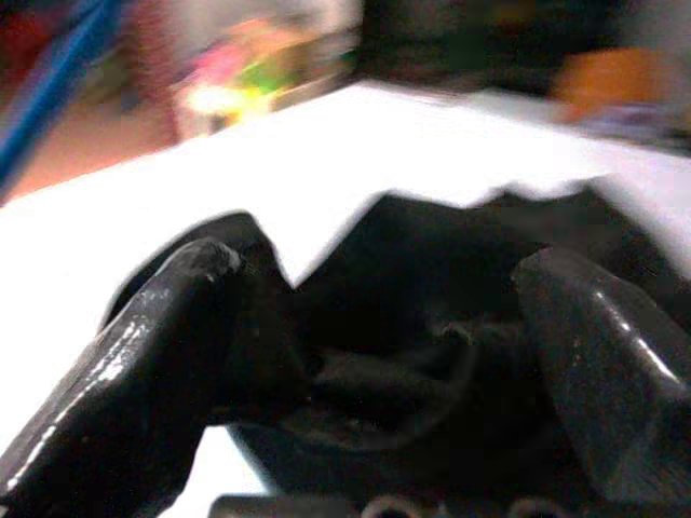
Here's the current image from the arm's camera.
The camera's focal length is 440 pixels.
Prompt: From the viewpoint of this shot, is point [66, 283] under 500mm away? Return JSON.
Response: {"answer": true}

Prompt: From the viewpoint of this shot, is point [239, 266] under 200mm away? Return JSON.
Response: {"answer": true}

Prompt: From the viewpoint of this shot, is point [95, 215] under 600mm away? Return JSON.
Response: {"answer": true}

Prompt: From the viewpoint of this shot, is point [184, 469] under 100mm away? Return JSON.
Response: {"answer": true}

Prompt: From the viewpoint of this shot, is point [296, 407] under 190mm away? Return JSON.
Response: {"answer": true}

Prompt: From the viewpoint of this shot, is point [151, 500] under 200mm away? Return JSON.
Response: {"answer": true}

